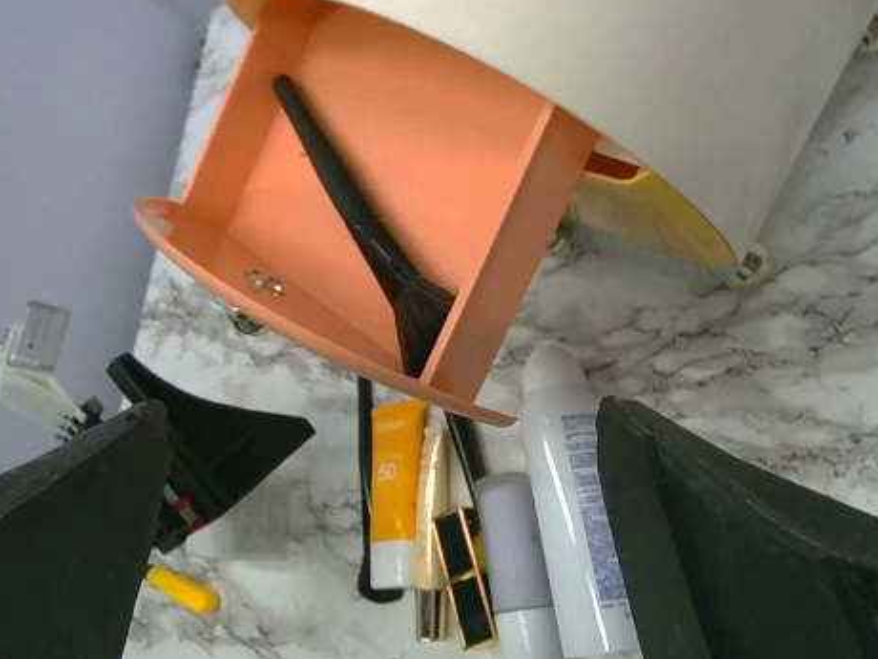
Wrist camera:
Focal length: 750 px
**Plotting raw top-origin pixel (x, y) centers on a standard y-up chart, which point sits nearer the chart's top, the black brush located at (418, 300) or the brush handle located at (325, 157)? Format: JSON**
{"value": "the black brush"}

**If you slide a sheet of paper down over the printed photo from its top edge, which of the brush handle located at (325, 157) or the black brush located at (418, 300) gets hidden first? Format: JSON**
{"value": "the brush handle"}

